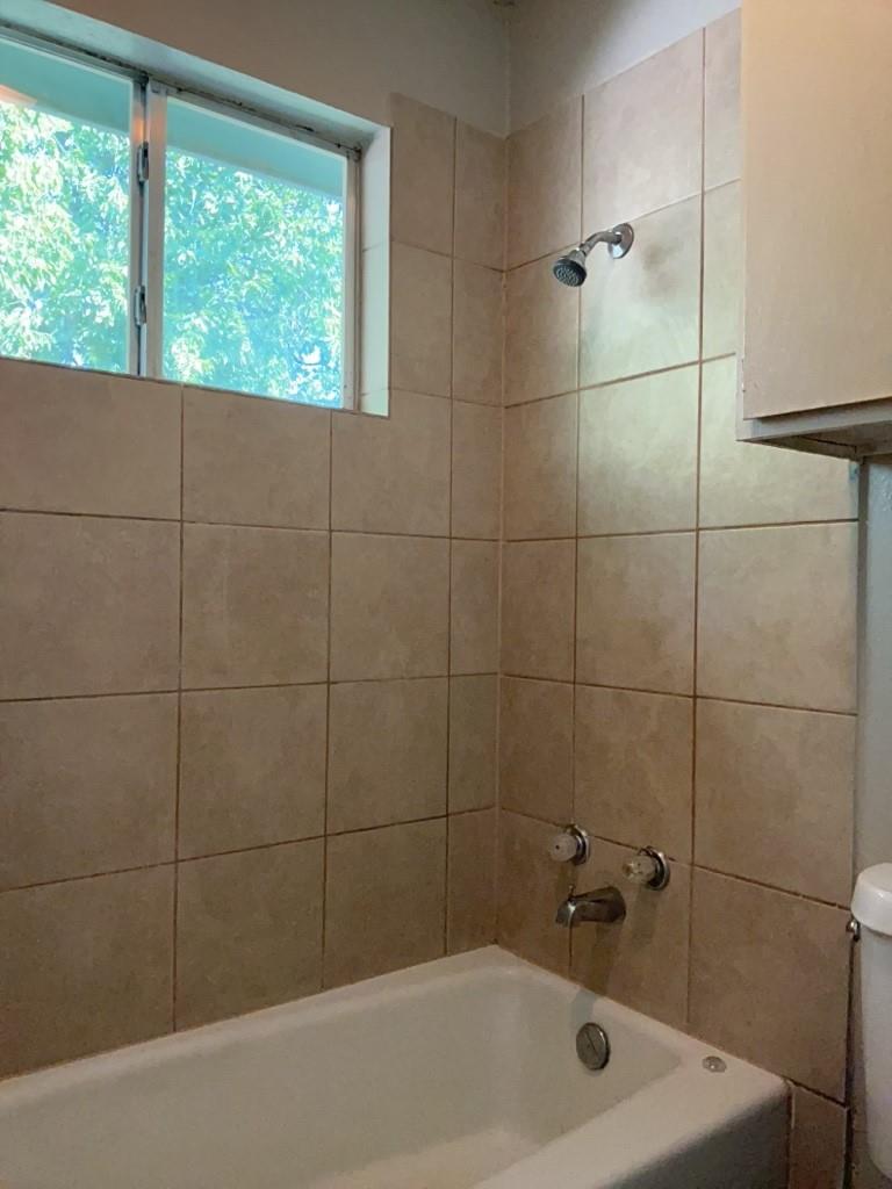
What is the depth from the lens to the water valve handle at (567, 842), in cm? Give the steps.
Edges: (570, 824), (570, 865)
Real size parallel to the image plane: about 8.7 cm
Size in the image = 865 - 824 = 41 px
Focal length: about 930 px
Depth = focal length * real size / size in the image = 930 * 8.7 / 41 = 197.3 cm
